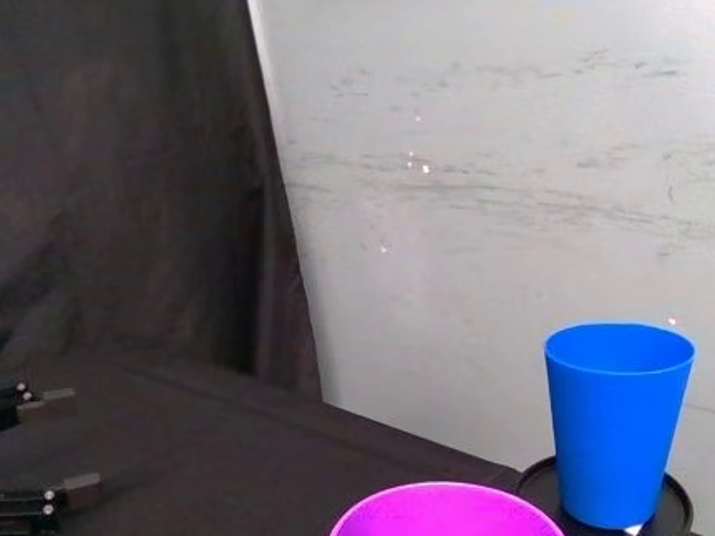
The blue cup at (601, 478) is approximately 5.1 centimetres in width.
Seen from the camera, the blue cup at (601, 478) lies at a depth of 28.6 centimetres.
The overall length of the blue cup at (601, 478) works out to 9.6 centimetres.
